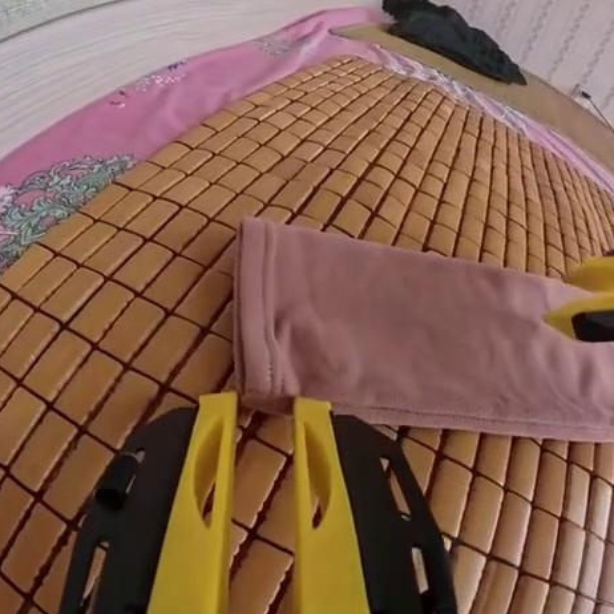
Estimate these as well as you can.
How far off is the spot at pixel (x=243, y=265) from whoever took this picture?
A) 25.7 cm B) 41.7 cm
A

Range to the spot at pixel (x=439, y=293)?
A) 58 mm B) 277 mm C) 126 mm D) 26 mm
B

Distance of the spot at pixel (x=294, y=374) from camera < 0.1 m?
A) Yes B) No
B

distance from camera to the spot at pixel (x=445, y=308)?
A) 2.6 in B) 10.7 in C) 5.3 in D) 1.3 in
B

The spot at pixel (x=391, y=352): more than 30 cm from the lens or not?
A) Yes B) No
B

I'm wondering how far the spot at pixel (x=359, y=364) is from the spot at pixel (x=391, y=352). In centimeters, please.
2.6 cm.

